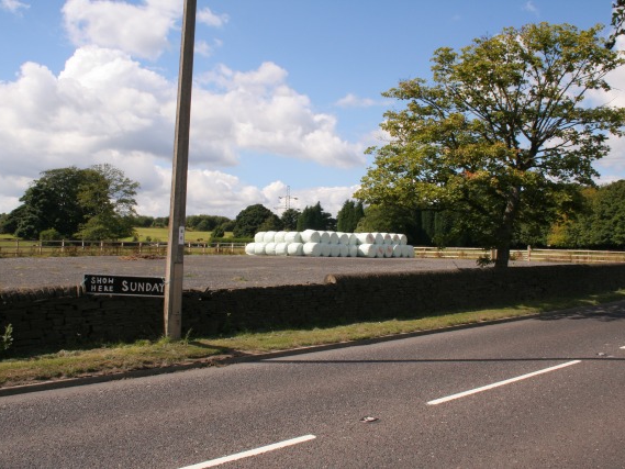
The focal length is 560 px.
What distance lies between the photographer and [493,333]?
555 inches

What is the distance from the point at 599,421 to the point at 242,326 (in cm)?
797

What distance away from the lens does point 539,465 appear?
5100 mm

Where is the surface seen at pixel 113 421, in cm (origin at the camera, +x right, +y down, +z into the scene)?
(-225, 212, 628)

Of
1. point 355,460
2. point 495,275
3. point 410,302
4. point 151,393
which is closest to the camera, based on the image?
point 355,460

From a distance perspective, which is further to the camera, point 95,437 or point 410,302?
point 410,302

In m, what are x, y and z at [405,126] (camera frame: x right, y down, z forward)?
(3.36, -3.87, 19.99)

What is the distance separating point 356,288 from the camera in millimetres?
15386

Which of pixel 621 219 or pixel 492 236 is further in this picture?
pixel 621 219

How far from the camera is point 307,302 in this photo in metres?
14.2

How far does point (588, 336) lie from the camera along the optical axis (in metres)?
13.2

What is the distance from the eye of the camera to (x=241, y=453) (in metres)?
5.27

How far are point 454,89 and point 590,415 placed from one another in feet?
49.3

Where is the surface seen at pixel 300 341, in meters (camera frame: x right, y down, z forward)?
(-0.25, 2.24, 11.66)

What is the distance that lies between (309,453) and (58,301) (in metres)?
6.68

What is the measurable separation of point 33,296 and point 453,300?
12654 millimetres

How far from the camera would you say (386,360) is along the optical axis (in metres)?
10.2

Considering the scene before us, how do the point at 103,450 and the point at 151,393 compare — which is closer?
the point at 103,450

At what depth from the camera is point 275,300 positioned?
13.5 m

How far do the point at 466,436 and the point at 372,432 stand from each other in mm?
973

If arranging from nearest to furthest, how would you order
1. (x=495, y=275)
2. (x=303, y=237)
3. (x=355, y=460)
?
1. (x=355, y=460)
2. (x=495, y=275)
3. (x=303, y=237)

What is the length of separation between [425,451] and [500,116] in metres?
16.2

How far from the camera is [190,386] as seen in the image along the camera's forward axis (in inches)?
318
